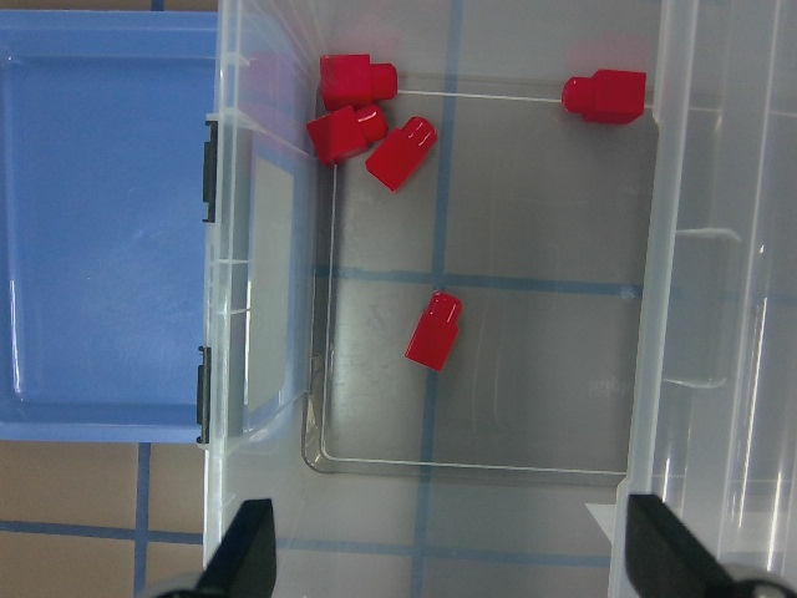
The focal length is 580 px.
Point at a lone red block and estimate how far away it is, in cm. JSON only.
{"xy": [436, 332], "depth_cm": 44.7}
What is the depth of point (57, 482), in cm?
48.9
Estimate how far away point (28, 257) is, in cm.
47.0
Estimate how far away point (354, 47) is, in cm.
44.7
